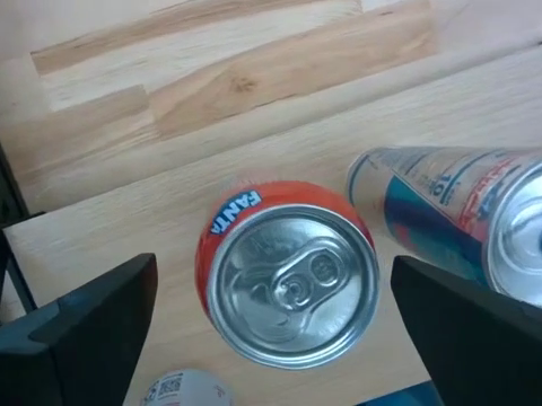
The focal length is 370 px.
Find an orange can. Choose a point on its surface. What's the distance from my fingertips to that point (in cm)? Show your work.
Where the fingertips would meet: pixel (276, 270), depth ~ 11.0 cm
Orange can: pixel (287, 281), depth ~ 11.3 cm
Ahead = object depth - fingertip depth = 11.3 - 11.0 = 0.3 cm
Right of the fingertips ~ 0.4 cm
Down from the fingertips ~ 0.4 cm
Total distance = sqrt(ahead**2 + right**2 + down**2) = sqrt(0.3**2 + 0.4**2 + 0.4**2) = 0.6 cm
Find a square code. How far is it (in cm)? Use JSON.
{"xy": [174, 388], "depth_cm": 22.7}
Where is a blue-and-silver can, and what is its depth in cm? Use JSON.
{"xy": [489, 226], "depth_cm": 10.6}
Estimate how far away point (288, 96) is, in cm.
26.7
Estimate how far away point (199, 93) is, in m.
0.265
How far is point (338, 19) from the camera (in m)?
0.261
